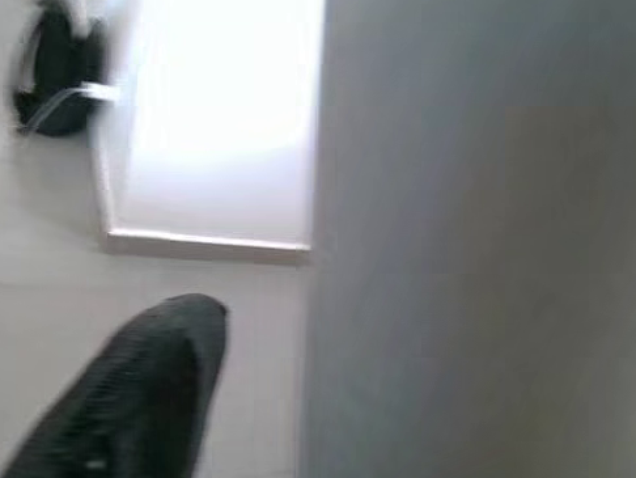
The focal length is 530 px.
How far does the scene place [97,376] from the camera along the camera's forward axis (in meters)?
0.068

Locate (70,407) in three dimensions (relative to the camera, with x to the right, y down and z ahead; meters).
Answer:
(-0.029, 0.020, 0.064)

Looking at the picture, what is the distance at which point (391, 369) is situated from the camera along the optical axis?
0.047 m

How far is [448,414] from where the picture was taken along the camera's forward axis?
46 mm

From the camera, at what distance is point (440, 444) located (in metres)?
0.047

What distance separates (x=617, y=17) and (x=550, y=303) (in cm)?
2.1

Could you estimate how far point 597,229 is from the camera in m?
0.040

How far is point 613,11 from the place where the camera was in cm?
3.7

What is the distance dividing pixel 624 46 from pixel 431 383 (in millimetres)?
30

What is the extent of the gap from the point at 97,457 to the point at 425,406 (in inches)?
1.50

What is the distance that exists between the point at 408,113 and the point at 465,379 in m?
0.031

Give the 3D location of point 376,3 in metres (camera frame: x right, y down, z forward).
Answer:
(0.007, -0.028, 0.064)

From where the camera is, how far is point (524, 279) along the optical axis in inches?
1.66

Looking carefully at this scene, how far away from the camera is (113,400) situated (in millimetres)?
65

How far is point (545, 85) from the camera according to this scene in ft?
0.127

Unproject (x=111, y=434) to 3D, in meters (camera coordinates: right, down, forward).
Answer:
(-0.024, 0.023, 0.062)
